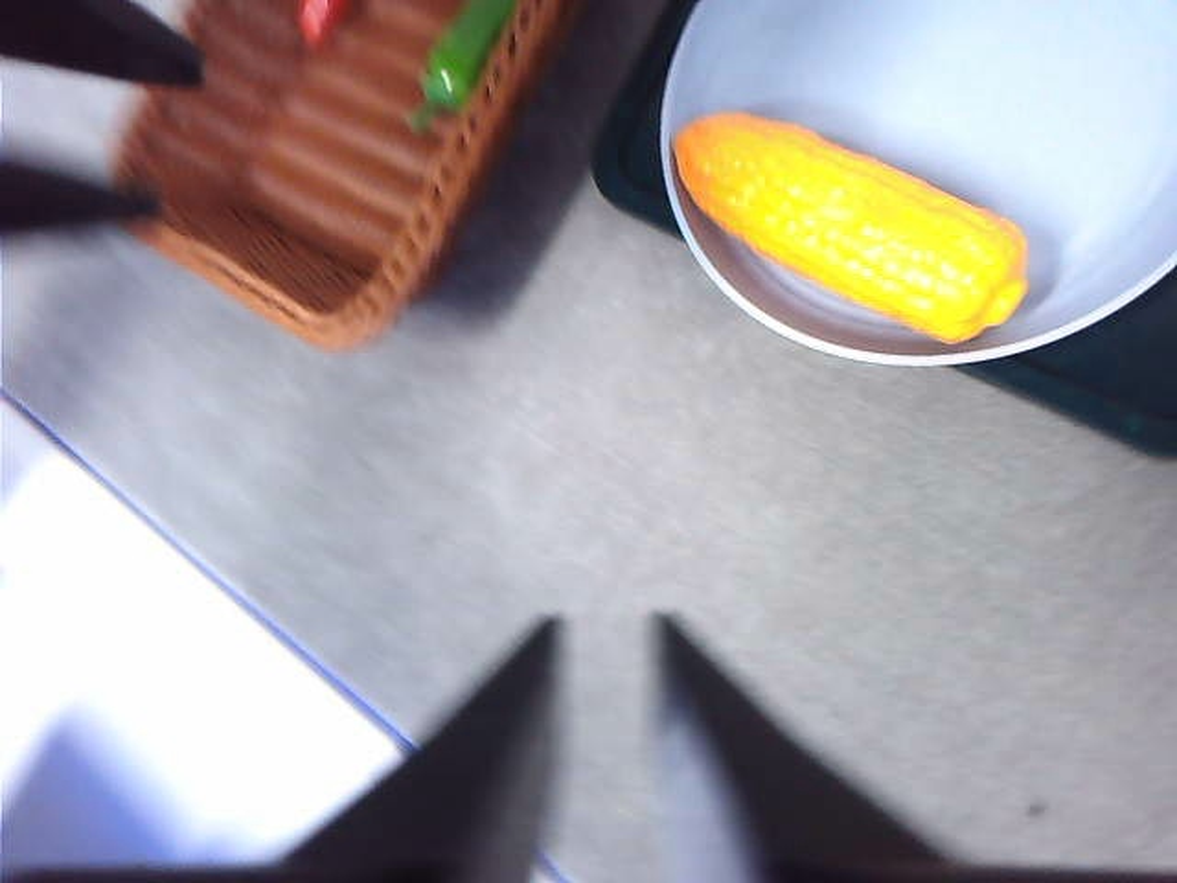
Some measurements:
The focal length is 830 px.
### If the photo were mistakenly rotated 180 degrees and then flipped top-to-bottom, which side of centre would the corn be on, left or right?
Left.

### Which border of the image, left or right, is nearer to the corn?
Right.

